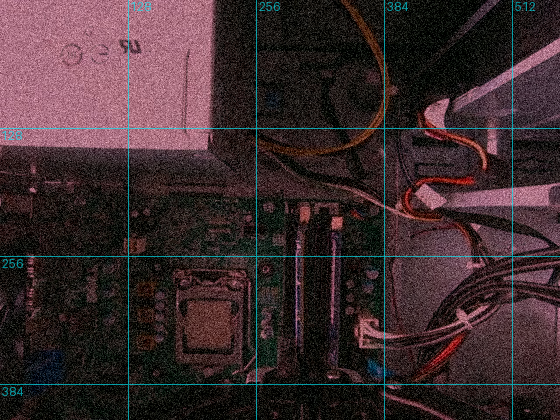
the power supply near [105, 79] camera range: 9.8 centimetres.
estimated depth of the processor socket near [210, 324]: 23.4 centimetres.
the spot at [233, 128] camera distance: 14.7 centimetres.
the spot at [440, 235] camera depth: 25.4 centimetres.
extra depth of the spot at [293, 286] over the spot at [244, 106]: 4.7 centimetres.
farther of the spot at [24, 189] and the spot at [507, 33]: The spot at [24, 189].
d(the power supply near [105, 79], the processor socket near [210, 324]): 17.7 centimetres.
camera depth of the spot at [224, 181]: 22.3 centimetres.
